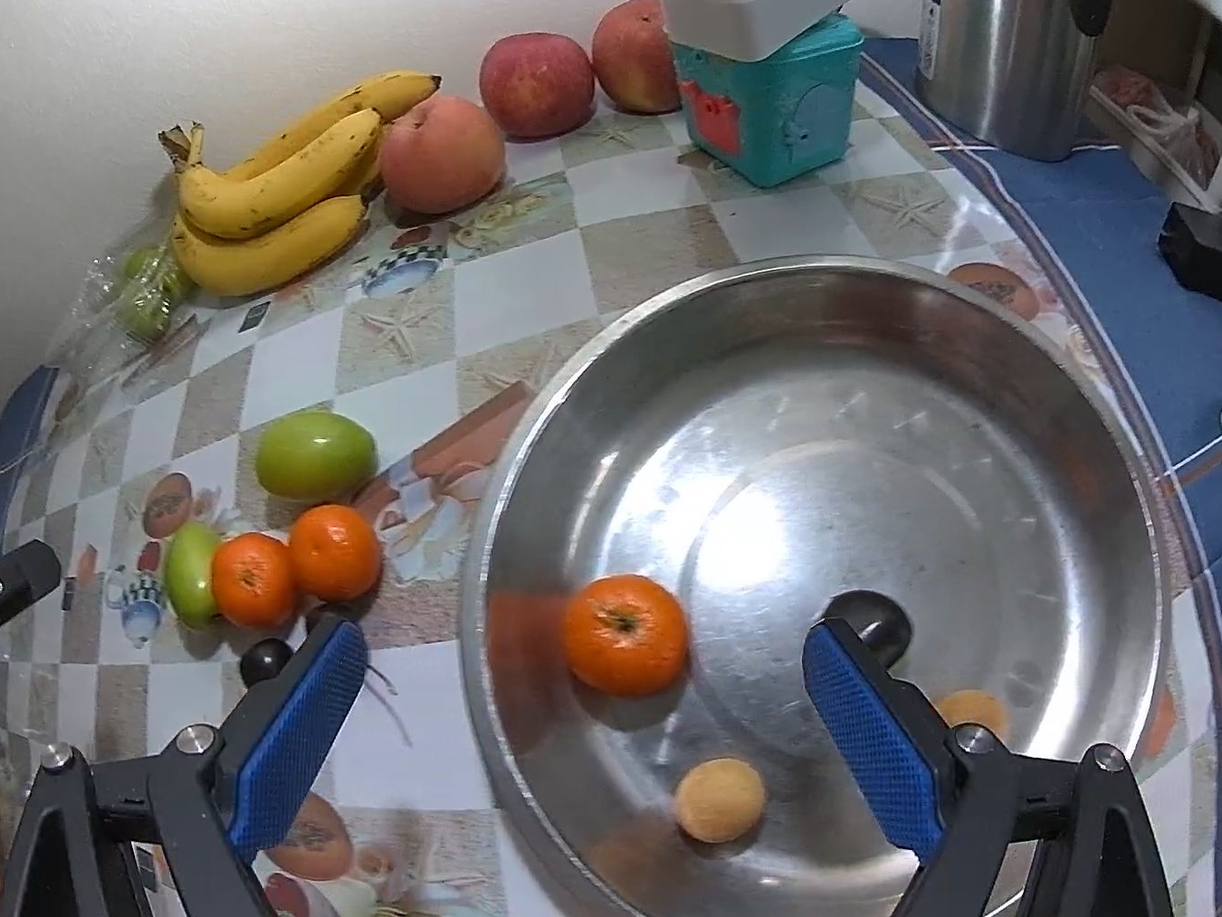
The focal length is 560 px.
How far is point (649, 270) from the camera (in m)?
0.236
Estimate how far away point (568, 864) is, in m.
0.119
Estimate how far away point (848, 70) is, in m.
0.191
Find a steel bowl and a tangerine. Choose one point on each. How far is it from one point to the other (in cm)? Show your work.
Steel bowl: pixel (1035, 407), depth ≈ 15.1 cm
Tangerine: pixel (625, 635), depth ≈ 14.8 cm
Gap across the image ≈ 16.8 cm
Depth gap = 15.1 - 14.8 = 0.3 cm
Distance = sqrt(gap across the image^2 + depth gap^2) = sqrt(16.8^2 + 0.3^2) = 16.8 cm
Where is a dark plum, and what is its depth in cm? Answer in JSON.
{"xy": [886, 620], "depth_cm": 13.5}
